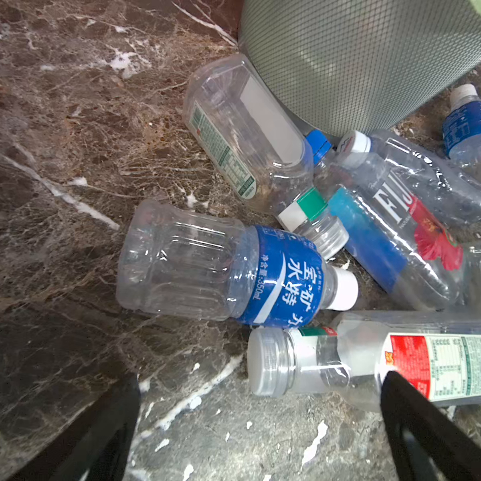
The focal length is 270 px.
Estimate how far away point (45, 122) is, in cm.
19.8
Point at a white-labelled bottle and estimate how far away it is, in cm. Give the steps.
Position in the image: (240, 126)
Edges: (200, 68), (332, 255)
Apparent span = sqrt((332 - 200)^2 + (255 - 68)^2) = 229 px
Real span: about 16.0 cm
Distance = focal length * real span / apparent span = 270 * 16.0 / 229 = 18.9 cm
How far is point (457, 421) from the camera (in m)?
0.259
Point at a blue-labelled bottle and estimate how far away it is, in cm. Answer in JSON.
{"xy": [200, 266], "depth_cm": 15.0}
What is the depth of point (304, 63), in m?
0.236
